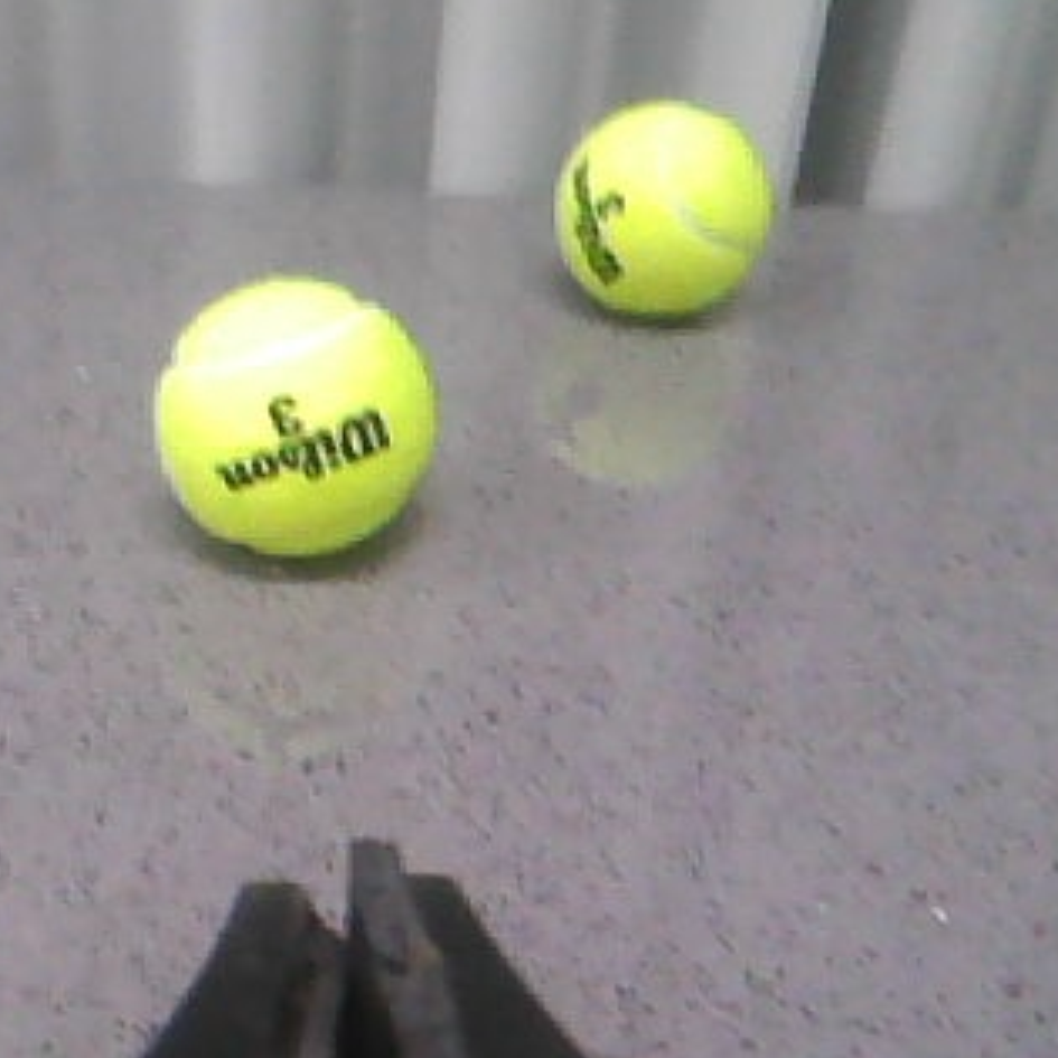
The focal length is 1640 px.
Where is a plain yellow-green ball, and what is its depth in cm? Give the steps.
Pixel: (293, 387)
Edge pixels: (156, 418), (434, 418)
Size in the image = 434 - 156 = 278 px
Physical size ≈ 6.6 cm
Depth = focal length · physical size / size in the image = 1640 · 6.6 / 278 = 38.9 cm
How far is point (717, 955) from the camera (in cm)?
29.9
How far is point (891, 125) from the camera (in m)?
0.648
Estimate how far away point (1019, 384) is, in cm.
50.3
